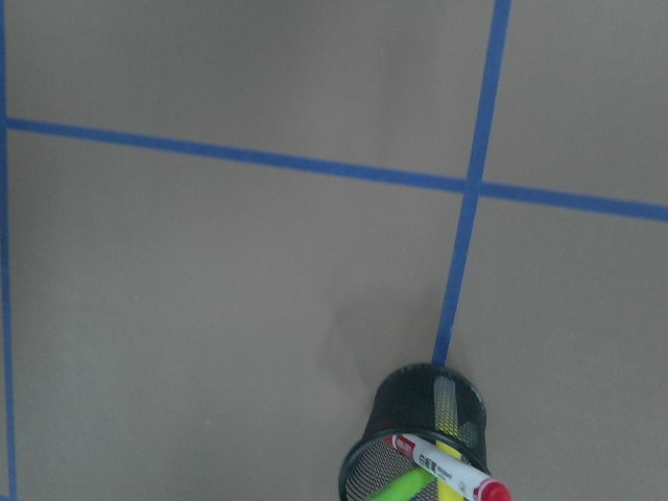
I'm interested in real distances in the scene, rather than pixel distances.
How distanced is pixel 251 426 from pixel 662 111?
1.298ft

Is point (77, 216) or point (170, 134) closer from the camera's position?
point (170, 134)

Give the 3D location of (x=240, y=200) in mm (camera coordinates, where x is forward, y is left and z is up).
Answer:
(394, 76, 42)

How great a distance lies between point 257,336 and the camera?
1.351ft

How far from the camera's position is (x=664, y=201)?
324mm

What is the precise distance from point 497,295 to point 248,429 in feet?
0.797

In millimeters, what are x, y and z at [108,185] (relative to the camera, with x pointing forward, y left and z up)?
(421, 196, 58)

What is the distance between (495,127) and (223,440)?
1.142 feet

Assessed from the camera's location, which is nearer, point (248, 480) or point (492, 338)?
point (492, 338)

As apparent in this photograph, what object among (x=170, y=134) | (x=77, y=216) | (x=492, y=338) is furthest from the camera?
(x=77, y=216)

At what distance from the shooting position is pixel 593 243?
0.339 m

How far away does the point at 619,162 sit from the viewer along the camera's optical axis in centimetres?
32.7

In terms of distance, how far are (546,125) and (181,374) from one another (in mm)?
360

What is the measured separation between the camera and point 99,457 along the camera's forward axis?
474 mm

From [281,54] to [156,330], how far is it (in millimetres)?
259

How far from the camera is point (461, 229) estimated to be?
0.358 meters

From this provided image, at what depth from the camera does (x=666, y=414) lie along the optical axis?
13.62 inches

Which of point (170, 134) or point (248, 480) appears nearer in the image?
point (170, 134)

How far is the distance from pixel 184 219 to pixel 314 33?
182mm

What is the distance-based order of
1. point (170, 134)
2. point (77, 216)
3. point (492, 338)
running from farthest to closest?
point (77, 216) > point (170, 134) > point (492, 338)

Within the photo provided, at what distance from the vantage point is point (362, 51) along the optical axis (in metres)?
0.355

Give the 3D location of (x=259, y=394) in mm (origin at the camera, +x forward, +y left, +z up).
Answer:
(421, 65, -123)

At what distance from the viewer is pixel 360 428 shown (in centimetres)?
40.4
